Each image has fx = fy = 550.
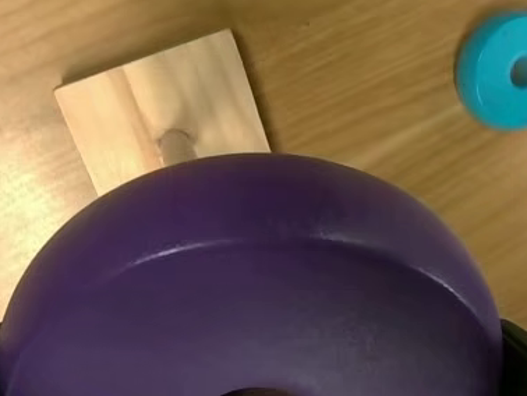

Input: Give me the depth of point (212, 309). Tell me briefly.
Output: Estimated at 6.7 cm.
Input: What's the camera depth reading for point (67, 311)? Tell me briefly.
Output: 6.6 cm or so.
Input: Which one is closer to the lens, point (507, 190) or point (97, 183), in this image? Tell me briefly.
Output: That would be point (97, 183).
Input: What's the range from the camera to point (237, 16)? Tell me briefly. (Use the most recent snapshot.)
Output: Estimated at 25.9 cm.
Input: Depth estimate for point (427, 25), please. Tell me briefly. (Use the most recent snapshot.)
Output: About 28.3 cm.
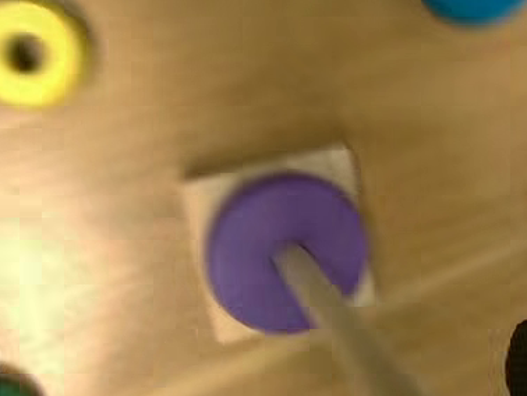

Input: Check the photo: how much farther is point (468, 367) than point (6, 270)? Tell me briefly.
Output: Close to 6.5 cm.
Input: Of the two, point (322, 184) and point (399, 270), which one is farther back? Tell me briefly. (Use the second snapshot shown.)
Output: Point (399, 270).
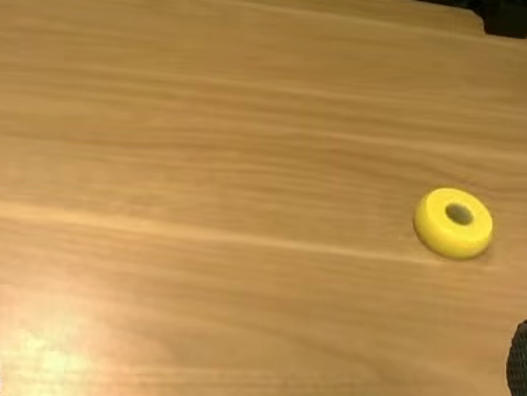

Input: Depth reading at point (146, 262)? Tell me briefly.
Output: Roughly 30.7 cm from the viewpoint.
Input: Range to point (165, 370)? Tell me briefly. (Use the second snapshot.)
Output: Depth: 29.3 cm.
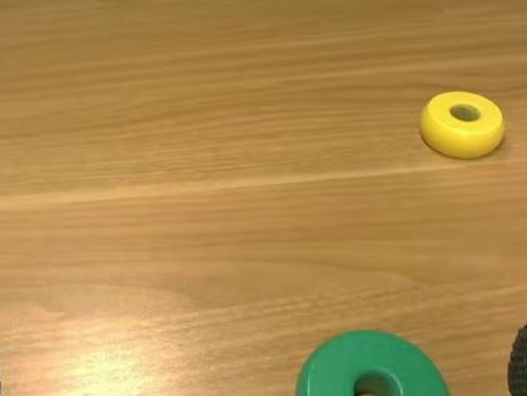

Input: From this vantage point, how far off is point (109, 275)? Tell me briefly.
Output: About 26.9 cm from the camera.
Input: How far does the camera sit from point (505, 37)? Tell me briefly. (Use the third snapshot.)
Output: The camera is 56.2 cm from point (505, 37).
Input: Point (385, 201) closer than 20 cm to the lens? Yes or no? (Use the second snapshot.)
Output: no
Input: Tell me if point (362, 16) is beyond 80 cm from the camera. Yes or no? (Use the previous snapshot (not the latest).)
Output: no
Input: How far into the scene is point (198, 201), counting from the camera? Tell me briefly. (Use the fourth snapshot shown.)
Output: The depth is 30.4 cm.
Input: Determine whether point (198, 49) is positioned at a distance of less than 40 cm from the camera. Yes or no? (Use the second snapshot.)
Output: yes
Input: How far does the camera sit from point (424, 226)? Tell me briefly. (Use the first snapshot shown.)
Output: 7.3 cm.
